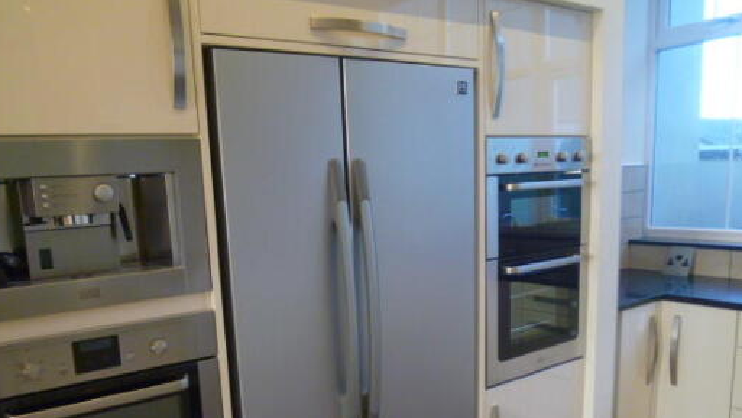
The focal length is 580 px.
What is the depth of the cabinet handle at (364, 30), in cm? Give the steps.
Endpoints: (309, 21), (407, 33)
Actual size ~ 28.6 cm
Apparent size = sqrt((407 - 309)**2 + (33 - 21)**2) = 99 px
Depth = focal length * actual size / apparent size = 580 * 28.6 / 99 = 167.6 cm
